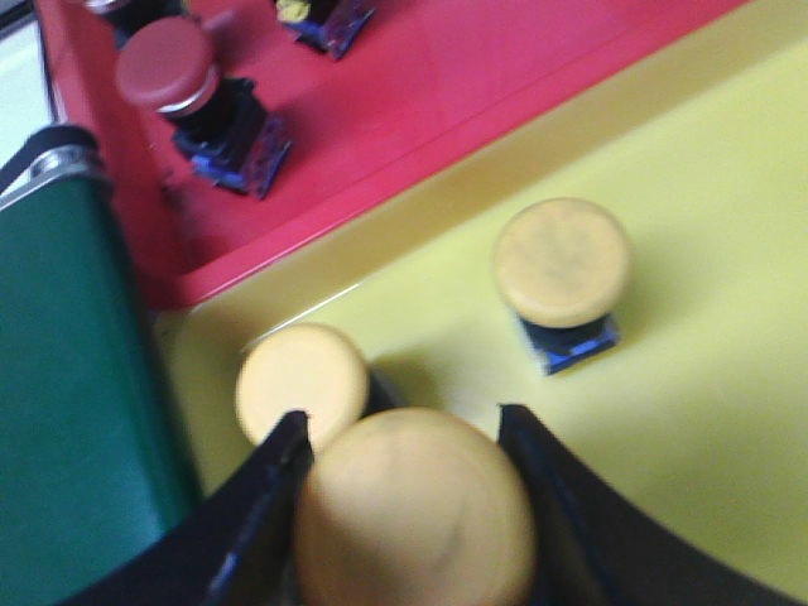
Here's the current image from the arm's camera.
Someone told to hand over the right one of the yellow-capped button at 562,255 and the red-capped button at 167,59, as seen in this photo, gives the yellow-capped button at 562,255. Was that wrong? no
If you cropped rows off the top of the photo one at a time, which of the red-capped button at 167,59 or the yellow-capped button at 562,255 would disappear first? the red-capped button
